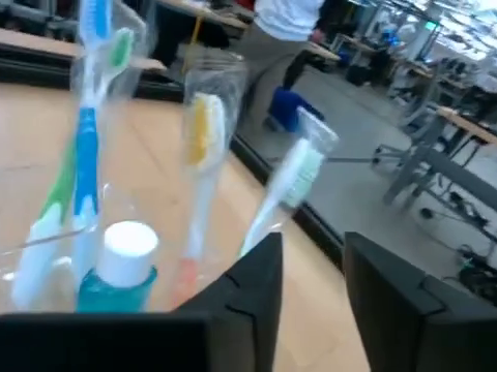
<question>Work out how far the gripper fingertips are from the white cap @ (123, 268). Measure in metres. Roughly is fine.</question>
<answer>0.09m</answer>
